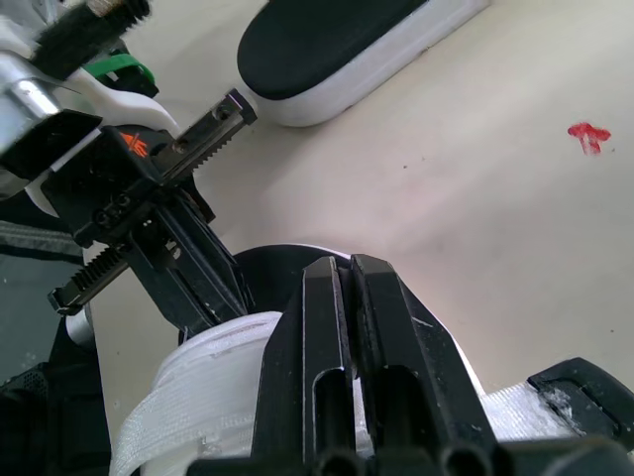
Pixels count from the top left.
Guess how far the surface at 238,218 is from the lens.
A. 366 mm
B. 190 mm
B
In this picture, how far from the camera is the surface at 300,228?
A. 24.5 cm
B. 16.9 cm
B
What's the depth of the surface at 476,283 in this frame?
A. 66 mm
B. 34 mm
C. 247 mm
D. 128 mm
D
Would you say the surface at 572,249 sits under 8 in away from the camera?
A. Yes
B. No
A
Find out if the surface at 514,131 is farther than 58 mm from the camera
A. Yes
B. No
A
